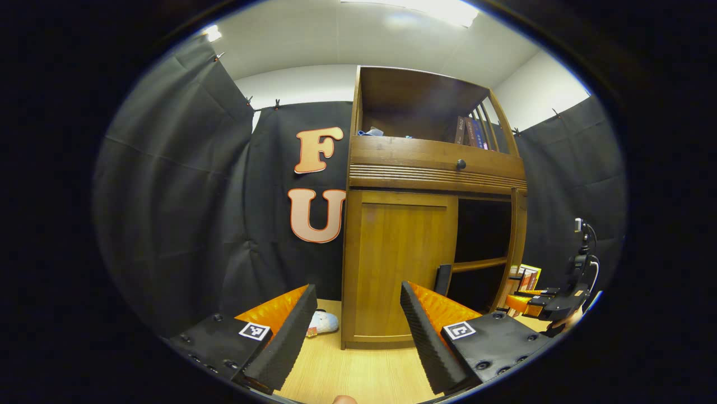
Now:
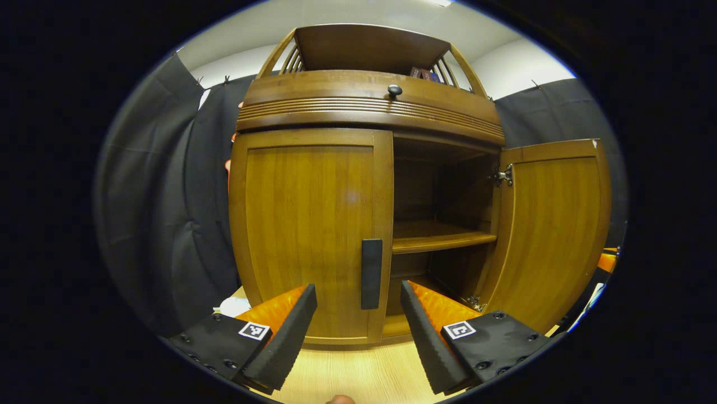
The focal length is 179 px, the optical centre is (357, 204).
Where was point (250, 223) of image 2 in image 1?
[362, 256]
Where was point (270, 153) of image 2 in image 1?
[379, 208]
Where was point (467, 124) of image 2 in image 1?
[502, 184]
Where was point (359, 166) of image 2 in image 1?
[438, 220]
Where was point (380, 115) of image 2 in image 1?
[451, 184]
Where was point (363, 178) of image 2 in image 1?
[440, 227]
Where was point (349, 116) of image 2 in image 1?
[432, 185]
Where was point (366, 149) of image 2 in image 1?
[442, 208]
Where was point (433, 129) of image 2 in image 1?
[481, 192]
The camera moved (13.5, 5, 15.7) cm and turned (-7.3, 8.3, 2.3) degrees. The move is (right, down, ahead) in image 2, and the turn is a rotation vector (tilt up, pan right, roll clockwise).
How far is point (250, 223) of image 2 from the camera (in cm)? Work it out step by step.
Match in image 1: (362, 256)
Lens distortion: too large to triangulate
Depth ≈ 26.1 cm
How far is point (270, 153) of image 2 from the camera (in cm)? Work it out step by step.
Match in image 1: (379, 208)
Lens distortion: too large to triangulate
Depth ≈ 25.6 cm
